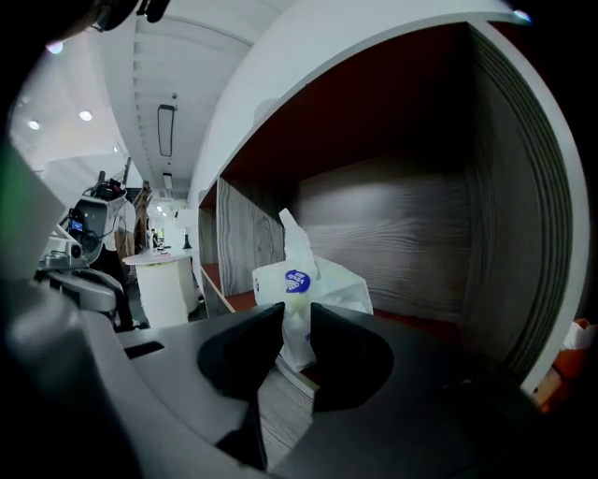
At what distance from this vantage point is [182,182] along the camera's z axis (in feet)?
9.748

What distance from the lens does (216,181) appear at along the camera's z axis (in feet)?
0.747

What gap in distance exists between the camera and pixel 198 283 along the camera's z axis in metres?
1.670

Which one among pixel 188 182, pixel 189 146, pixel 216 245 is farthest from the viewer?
pixel 188 182

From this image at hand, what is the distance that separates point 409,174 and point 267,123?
16.1 cm

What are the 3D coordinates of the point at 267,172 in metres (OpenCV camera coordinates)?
(-0.051, -0.102, 0.212)

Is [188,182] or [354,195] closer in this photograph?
[354,195]

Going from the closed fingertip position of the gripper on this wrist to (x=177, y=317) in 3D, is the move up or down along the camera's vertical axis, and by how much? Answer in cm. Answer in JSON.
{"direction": "down", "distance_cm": 53.0}

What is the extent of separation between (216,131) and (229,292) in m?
1.309

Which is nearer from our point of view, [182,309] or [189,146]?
[182,309]

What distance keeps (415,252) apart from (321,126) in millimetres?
164

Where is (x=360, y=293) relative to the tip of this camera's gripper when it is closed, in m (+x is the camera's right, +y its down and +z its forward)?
(0.061, -0.002, 0.009)

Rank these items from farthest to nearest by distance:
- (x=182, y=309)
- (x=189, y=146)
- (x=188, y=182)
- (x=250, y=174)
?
(x=188, y=182)
(x=189, y=146)
(x=182, y=309)
(x=250, y=174)

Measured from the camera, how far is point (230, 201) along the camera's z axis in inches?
8.75

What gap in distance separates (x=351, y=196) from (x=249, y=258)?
199 mm

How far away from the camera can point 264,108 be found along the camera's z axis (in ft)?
0.526

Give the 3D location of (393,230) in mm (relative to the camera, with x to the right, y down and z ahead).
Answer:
(113, -7, 150)

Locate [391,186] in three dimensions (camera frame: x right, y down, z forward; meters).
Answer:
(0.112, -0.061, 0.149)

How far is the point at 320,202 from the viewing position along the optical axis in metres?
0.228

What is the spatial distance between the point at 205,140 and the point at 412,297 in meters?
2.343

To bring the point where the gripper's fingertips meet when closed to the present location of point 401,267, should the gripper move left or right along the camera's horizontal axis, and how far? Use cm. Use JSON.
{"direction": "right", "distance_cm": 12.8}

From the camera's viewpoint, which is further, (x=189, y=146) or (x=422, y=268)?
(x=189, y=146)

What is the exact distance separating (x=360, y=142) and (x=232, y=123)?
792mm

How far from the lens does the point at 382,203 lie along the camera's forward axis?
0.158 m

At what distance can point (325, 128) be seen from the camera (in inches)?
4.47

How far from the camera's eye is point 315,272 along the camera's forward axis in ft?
0.381

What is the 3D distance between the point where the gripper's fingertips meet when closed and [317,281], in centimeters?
2.8
